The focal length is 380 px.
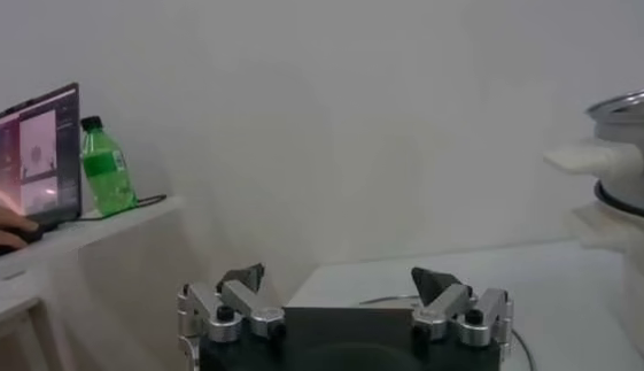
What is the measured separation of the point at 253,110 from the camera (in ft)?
2.417

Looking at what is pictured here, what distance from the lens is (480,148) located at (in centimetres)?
60.6

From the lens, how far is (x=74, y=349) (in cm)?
115.8

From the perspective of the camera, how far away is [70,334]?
45.19 inches

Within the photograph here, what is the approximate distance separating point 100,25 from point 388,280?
2.653ft

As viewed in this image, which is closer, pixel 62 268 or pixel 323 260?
pixel 323 260

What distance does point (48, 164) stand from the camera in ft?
2.386

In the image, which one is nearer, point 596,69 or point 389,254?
point 596,69

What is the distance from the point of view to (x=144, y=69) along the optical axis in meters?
0.806

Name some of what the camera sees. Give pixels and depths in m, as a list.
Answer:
- green bottle (105,167): 0.618 m
- laptop (24,156): 0.766 m

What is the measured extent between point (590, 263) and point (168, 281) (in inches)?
34.34

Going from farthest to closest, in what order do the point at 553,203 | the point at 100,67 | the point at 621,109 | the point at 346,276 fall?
the point at 100,67
the point at 346,276
the point at 553,203
the point at 621,109

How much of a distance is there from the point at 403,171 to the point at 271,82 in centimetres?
29.6

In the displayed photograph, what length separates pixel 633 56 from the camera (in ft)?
1.665

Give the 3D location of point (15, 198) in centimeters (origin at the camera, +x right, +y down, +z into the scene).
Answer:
(-63.2, 2.6, 77.5)

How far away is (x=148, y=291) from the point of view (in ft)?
3.196

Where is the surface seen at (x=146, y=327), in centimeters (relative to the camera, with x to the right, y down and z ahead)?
(-47.0, 38.0, 101.1)

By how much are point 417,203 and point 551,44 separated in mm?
316
